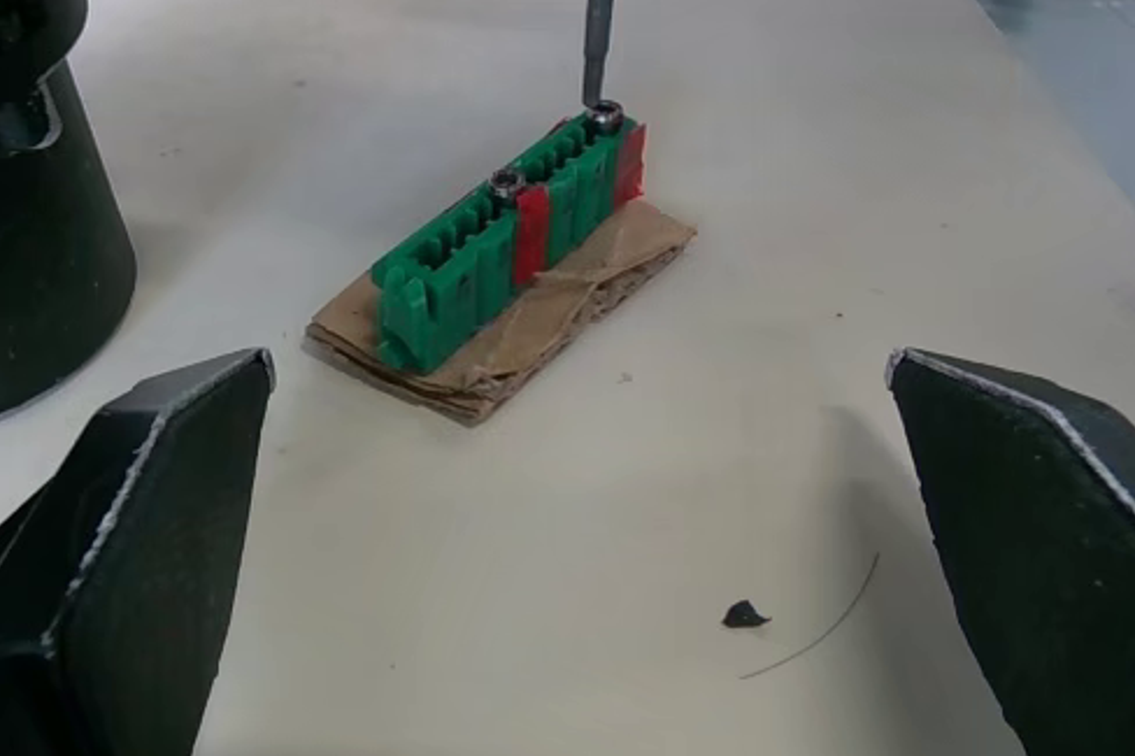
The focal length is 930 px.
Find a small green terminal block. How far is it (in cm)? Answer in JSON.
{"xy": [457, 273], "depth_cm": 11.0}
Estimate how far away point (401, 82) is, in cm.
16.7
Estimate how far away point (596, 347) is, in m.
0.122
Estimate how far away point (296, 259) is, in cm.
13.3
